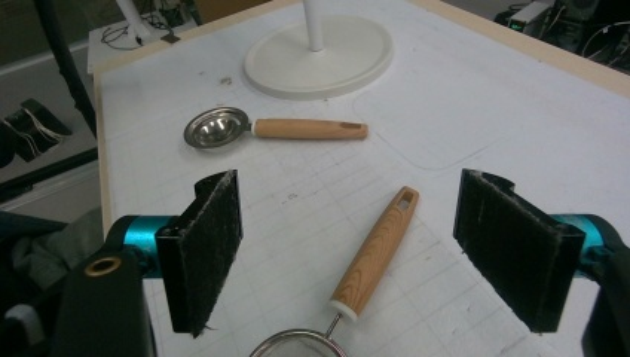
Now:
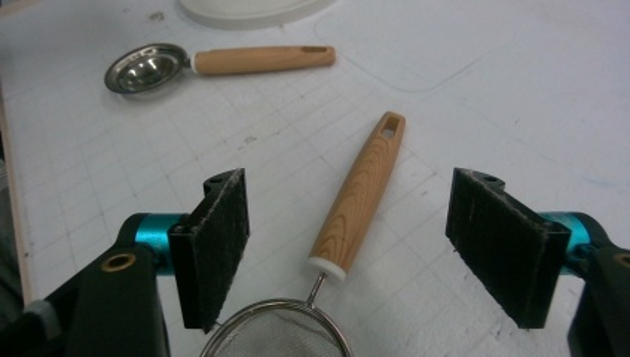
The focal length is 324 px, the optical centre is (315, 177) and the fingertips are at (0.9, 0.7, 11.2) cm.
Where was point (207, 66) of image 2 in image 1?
[264, 130]
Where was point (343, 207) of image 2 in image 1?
[360, 263]
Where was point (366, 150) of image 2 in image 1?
[383, 218]
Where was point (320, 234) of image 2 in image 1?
[341, 283]
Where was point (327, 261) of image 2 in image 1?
[344, 304]
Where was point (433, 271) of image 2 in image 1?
[427, 323]
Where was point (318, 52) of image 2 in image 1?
[354, 129]
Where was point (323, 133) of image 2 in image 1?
[351, 197]
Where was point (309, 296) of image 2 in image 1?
[327, 331]
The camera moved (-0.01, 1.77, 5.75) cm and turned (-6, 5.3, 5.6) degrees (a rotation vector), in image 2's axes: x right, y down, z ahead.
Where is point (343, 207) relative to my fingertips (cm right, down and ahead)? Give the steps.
Same point in image 1: (360, 263)
Lens distortion: small
Corrected for the turn = (360, 263) rotated by (6, -5.3, -5.6) degrees = (335, 224)
Shift in y = 224 - 207 = 17 px
Pixels from centre = 224 - 177 = 47 px
Depth = (focal length * move down - pixels from centre * move ahead) / shift = (324 * 1.77 - 47 * 5.75) / 17 = (573.48 - 270.25) / 17 = 303.23 / 17 = 17.8 cm
Right of the camera = (x - centre x) * depth / focal length = (343 - 315) * 17.8 / 324 = 1.5 cm
Down from the camera = (y - centre y) * depth / focal length = (207 - 177) * 17.8 / 324 = 1.6 cm
From the fingertips = (right, down, depth) - fingertips = (1.5, 1.6, 17.8) - (0.9, 0.7, 11.2) = (0.6, 0.9, 6.6) cm
Is that point where the fingertips would close? no
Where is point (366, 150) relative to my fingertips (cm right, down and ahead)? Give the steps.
Same point in image 1: (383, 218)
Lens distortion: small
Corrected for the turn = (383, 218) rotated by (6, -5.3, -5.6) degrees = (354, 178)
Shift in y = 178 - 150 = 28 px
Pixels from centre = 178 - 177 = 1 px
Depth = (focal length * move down - pixels from centre * move ahead) / shift = (324 * 1.77 - 1 * 5.75) / 28 = (573.48 - 5.75) / 28 = 567.73 / 28 = 20.3 cm
Right of the camera = (x - centre x) * depth / focal length = (366 - 315) * 20.3 / 324 = 3.2 cm
Down from the camera = (y - centre y) * depth / focal length = (150 - 177) * 20.3 / 324 = -1.7 cm
From the fingertips = (right, down, depth) - fingertips = (3.2, -1.7, 20.3) - (0.9, 0.7, 11.2) = (2.3, -2.4, 9.1) cm
Is that point where the fingertips would close? no
